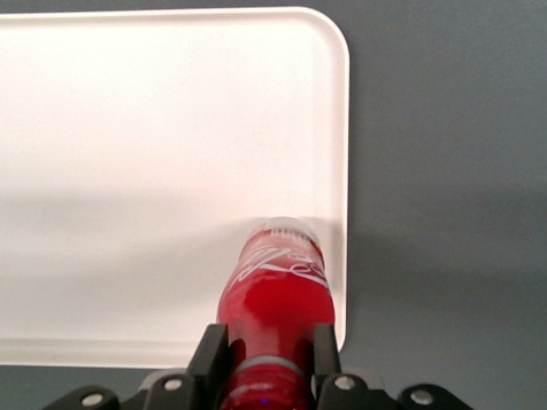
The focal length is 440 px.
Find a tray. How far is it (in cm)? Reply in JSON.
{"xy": [107, 153], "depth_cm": 32.2}
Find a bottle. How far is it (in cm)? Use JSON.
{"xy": [276, 299], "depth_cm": 17.2}
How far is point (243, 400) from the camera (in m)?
0.122
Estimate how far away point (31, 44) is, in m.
0.306
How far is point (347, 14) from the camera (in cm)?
29.8
